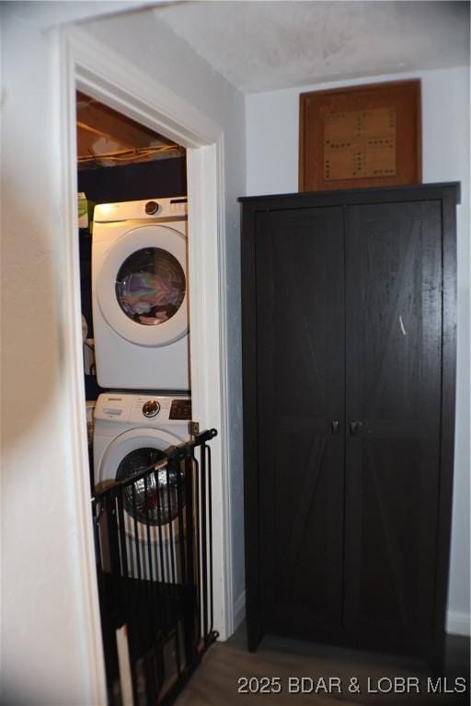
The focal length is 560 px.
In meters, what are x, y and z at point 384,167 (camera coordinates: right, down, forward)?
(0.66, -0.82, 2.48)

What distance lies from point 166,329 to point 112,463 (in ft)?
2.37

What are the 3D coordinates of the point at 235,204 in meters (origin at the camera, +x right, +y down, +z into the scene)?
(0.00, -0.66, 2.49)

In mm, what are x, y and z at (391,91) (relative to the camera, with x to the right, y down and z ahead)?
(680, -1142, 2443)

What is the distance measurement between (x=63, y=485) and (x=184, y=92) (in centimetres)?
145

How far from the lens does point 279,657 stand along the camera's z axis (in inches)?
89.7

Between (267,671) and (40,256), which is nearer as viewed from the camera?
(40,256)

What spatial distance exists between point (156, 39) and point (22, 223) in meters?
0.95

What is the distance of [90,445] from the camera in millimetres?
2955

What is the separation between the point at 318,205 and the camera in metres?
2.14

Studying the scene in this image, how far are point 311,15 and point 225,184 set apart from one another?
72 centimetres

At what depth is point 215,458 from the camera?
2377 mm

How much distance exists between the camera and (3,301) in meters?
1.28

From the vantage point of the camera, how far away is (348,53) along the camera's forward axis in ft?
7.25

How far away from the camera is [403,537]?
2131 millimetres

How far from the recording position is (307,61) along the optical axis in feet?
7.45

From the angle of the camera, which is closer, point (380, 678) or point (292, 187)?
point (380, 678)

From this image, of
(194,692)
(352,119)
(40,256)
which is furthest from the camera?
(352,119)

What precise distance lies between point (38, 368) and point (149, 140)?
1.85m

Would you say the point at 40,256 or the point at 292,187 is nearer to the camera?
the point at 40,256

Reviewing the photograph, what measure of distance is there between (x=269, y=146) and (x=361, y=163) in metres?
0.44

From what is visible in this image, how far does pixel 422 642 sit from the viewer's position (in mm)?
2135

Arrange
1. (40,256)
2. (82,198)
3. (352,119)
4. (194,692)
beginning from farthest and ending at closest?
(82,198) → (352,119) → (194,692) → (40,256)
